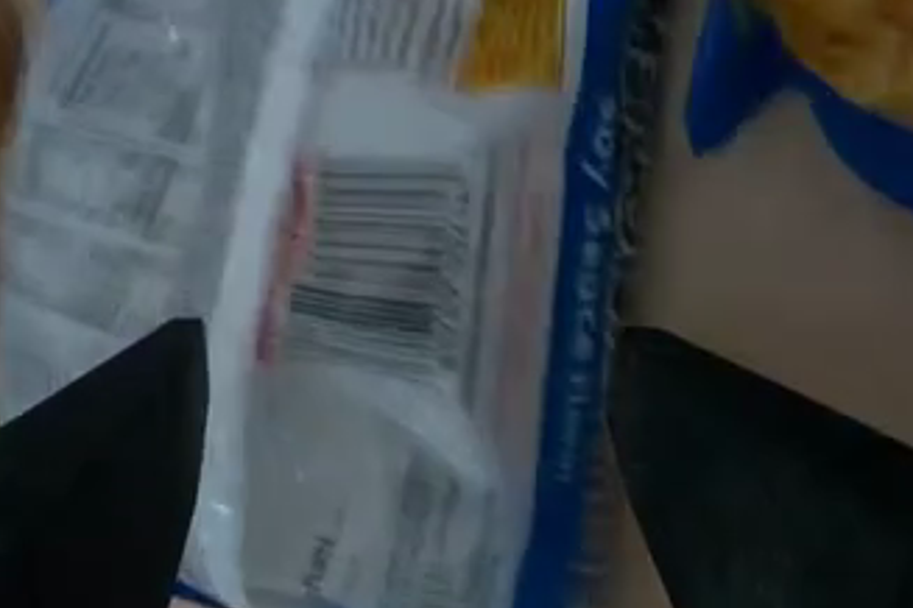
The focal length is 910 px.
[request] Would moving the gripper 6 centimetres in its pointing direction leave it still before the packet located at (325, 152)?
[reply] No.
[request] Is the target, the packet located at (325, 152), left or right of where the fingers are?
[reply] Left.
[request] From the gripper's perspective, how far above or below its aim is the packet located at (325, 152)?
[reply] Up by 1.8 centimetres.
